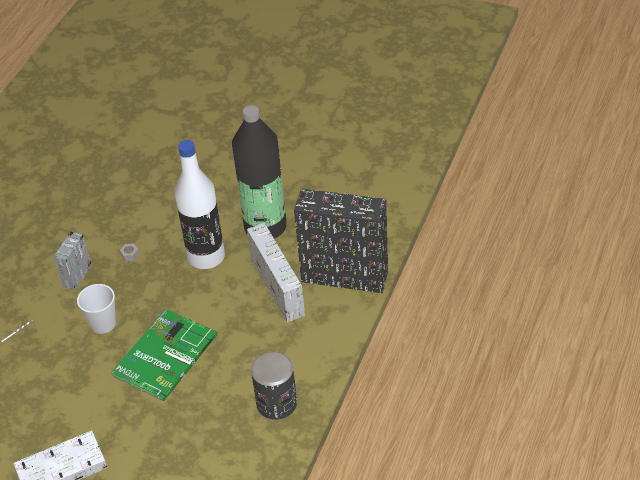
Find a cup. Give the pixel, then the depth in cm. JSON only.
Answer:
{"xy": [98, 307], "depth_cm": 248.0}

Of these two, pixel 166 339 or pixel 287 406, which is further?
pixel 166 339

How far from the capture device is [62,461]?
2240 mm

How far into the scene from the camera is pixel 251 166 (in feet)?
8.05

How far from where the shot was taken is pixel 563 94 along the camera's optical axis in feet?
13.80

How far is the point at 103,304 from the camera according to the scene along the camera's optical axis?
8.125 feet

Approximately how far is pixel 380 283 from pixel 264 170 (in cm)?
31.1

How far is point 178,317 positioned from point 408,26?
3.281ft

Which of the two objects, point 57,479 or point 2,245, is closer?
point 57,479

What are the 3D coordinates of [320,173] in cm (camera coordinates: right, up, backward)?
(0.1, 14.1, -272.8)

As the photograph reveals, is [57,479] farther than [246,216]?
No

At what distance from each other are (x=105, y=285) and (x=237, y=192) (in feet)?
1.30

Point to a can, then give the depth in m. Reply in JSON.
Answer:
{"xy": [274, 385], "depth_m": 2.226}

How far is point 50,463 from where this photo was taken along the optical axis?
2.24m

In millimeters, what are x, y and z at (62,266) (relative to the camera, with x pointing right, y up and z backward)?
(-499, -51, -2496)

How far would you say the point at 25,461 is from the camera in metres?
2.24

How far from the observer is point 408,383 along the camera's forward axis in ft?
11.32

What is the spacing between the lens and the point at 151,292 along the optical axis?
2.53m

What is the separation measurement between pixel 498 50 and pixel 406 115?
30.7 cm
